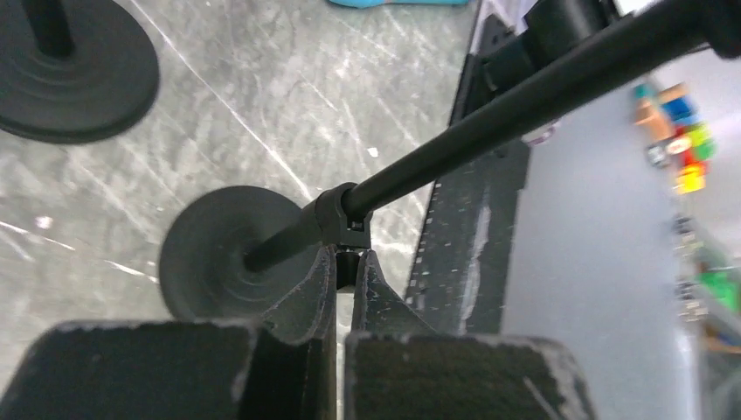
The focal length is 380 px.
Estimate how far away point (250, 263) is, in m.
0.256
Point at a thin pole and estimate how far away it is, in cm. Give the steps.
Position in the image: (47, 31)
Opposite edges: (33, 32), (66, 20)
Size in pixels = sqrt((66 - 33)**2 + (32 - 20)**2) = 35 px
Real size ~ 1.8 cm
Distance from the camera = focal length * real size / size in pixels = 380 * 1.8 / 35 = 19.5 cm
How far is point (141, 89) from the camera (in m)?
0.253
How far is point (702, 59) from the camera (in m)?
0.694
